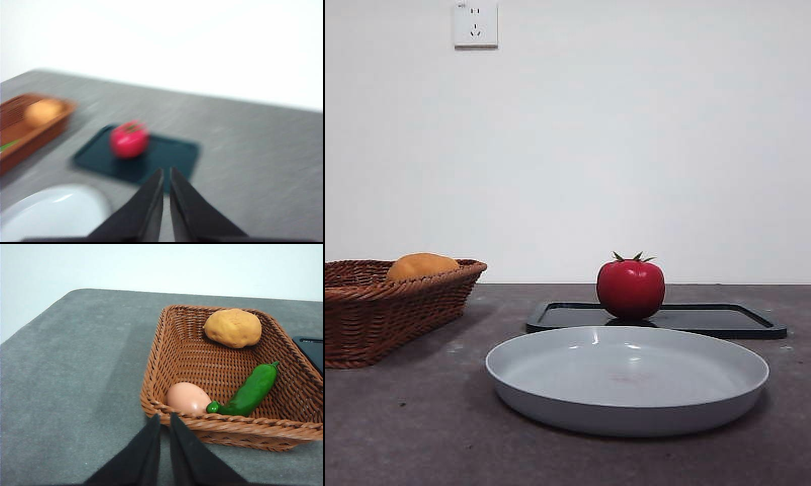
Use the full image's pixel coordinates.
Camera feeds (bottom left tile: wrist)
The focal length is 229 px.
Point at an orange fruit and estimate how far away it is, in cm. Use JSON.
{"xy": [233, 328], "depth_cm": 37.0}
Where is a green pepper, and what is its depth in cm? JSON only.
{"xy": [250, 391], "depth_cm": 26.9}
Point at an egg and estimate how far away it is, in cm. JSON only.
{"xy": [188, 397], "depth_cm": 24.0}
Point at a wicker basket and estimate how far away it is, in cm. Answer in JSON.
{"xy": [166, 345], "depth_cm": 33.1}
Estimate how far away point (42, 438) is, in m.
0.25
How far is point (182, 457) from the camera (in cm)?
8.2
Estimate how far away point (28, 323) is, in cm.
47.9
